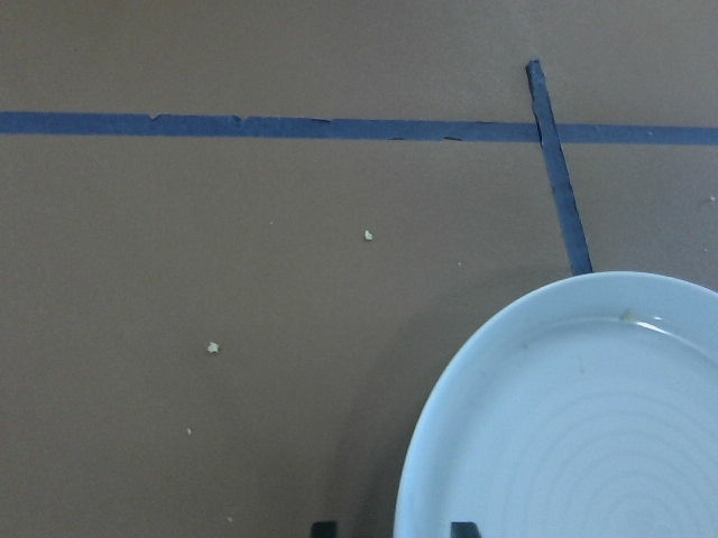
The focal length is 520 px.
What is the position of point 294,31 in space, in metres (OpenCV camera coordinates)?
(-0.029, -0.106, 0.230)

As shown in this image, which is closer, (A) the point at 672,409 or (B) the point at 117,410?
(B) the point at 117,410

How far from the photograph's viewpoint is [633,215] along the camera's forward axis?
232mm

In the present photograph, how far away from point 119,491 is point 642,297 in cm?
19.4

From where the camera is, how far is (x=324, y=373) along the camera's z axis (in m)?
0.183

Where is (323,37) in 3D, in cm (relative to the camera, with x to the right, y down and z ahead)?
(-1.6, -10.4, 23.2)

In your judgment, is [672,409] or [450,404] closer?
[450,404]

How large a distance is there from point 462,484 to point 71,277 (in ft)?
0.490

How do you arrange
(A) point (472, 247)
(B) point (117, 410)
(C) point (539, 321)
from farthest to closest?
(A) point (472, 247) > (C) point (539, 321) > (B) point (117, 410)

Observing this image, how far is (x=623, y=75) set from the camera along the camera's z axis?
0.849 feet

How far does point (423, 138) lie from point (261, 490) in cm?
15.1

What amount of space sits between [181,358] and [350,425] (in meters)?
0.062

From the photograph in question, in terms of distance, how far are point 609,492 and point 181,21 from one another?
0.815ft

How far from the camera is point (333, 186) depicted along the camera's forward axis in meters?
0.208

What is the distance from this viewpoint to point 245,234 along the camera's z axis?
195mm

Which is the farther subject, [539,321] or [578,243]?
[578,243]

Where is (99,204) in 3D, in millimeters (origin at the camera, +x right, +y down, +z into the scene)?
(-94, -24, 189)

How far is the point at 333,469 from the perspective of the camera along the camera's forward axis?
0.173 m

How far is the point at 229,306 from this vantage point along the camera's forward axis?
0.185m

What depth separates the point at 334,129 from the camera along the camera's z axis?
217 mm

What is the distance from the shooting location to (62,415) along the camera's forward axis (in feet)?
0.539

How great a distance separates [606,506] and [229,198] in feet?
0.572

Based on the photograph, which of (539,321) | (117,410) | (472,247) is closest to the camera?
(117,410)
